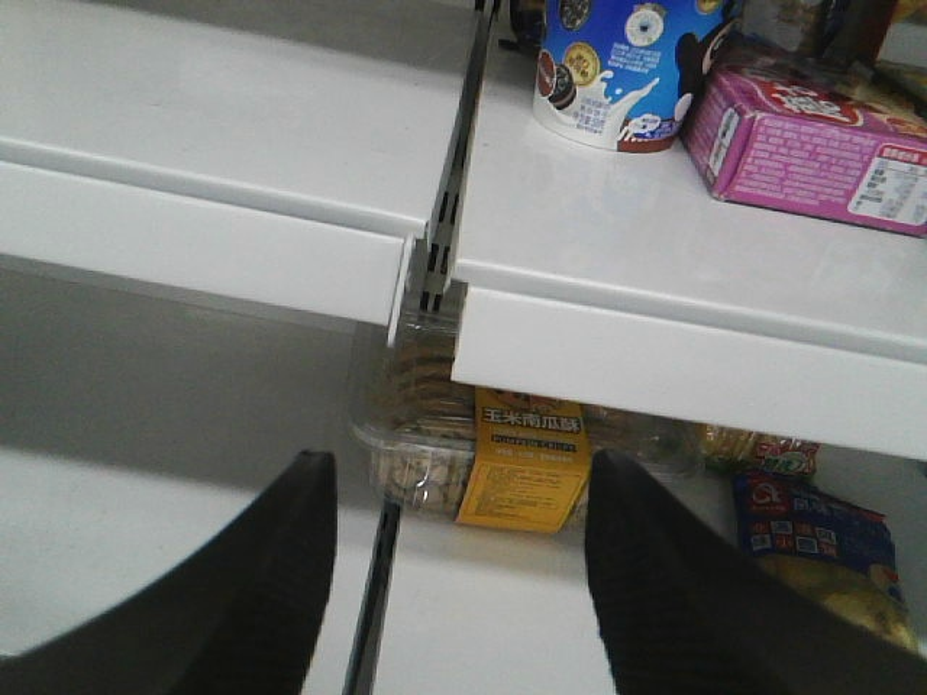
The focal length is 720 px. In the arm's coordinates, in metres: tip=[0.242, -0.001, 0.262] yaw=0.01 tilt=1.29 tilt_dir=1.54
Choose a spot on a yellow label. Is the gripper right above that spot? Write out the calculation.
Yellow label: pixel (529, 474)
Where the gripper would land: (458, 531)
Offset right in the image ≈ 0.086 m
Offset up in the image ≈ 0.222 m
Image right, in the arm's axes = (cos(yaw), sin(yaw)) = (cos(0.01), sin(0.01)) = (1.000, 0.010)
Image up, in the arm's axes = (-sin(yaw), cos(yaw)) = (-0.010, 1.000)
Move = offset right * image right + offset up * image up = 0.086 * (1.000, 0.010) + 0.222 * (-0.010, 1.000) = (0.084, 0.223) m
New position = tip + move = (0.242, -0.001) + (0.084, 0.223) = (0.326, 0.222) m
Length of the move = sqrt(0.084^2 + 0.223^2) = 0.238 m
Lined up (within 0.02 m)? 0.238 >= 0.02, so no
